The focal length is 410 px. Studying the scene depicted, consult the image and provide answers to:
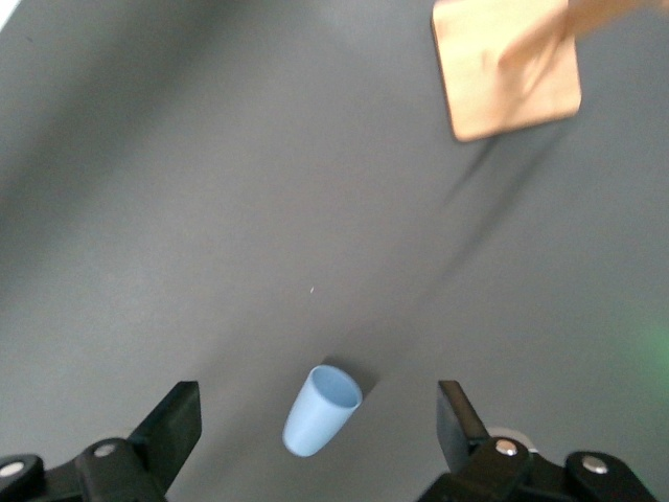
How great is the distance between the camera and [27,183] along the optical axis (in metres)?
0.527

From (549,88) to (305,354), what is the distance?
0.468m

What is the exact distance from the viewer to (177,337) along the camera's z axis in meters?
0.570

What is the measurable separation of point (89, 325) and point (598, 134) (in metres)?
0.732

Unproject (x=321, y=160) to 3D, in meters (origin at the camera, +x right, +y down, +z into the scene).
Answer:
(-0.021, -0.118, 0.521)

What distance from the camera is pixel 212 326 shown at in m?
0.566

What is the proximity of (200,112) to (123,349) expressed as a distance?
0.348 m

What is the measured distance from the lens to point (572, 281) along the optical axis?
0.552 m

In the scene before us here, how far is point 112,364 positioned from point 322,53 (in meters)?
0.515

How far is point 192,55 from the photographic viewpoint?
1.627 feet

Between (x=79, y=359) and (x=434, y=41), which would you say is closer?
(x=434, y=41)

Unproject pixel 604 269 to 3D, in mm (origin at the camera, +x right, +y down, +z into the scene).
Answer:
(365, 23, 548)

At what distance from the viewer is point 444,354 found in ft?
1.880

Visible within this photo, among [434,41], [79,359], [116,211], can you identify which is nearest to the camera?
[434,41]

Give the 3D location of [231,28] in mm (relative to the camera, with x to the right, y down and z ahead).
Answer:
(-130, -273, 490)

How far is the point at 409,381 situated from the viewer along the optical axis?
0.581 meters

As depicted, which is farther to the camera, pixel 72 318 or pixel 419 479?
pixel 419 479

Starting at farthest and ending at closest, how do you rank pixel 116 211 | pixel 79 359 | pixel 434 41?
1. pixel 79 359
2. pixel 116 211
3. pixel 434 41

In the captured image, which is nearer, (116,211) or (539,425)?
(116,211)

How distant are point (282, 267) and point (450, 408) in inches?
17.10

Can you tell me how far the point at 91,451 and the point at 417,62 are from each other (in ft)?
1.681

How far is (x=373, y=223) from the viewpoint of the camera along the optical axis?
0.537 metres

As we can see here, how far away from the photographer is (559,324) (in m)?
0.564
